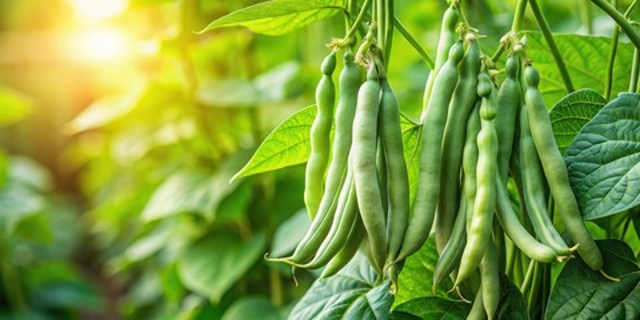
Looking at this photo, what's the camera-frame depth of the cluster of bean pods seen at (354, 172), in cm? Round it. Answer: 71
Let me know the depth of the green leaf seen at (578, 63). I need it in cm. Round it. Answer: 91
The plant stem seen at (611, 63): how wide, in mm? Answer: 4
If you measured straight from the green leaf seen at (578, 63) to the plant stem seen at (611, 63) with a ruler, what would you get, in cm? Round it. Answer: 8
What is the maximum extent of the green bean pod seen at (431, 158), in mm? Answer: 112
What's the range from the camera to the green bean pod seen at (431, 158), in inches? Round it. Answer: 28
